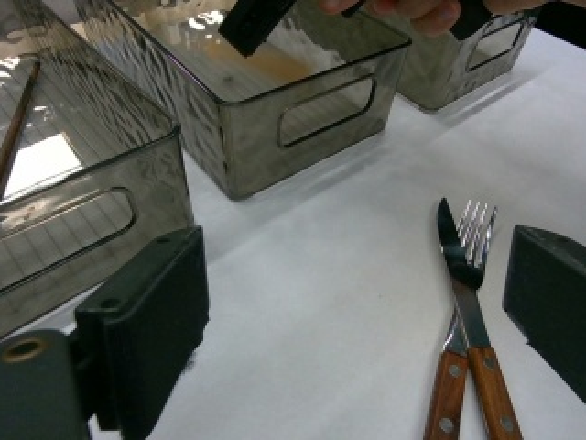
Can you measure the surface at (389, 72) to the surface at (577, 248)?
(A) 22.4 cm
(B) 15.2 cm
A

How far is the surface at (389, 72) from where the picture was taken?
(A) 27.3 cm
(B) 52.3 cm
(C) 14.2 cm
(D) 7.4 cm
A

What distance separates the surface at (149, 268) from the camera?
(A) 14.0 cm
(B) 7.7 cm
B

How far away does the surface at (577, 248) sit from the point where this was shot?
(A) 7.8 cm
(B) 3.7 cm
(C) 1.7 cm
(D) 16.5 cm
A

